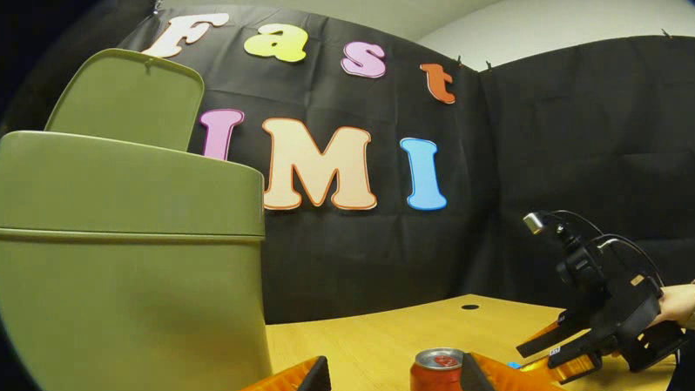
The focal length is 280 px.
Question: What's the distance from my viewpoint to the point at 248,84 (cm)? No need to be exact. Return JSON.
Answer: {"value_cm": 74}

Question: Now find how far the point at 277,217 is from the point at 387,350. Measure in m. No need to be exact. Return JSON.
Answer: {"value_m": 0.44}

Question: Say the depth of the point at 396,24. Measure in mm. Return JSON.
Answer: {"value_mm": 1958}

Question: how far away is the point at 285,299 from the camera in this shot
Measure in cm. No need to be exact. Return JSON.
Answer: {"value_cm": 66}

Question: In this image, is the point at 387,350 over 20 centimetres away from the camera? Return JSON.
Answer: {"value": true}

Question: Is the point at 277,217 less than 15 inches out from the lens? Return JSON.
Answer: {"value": false}

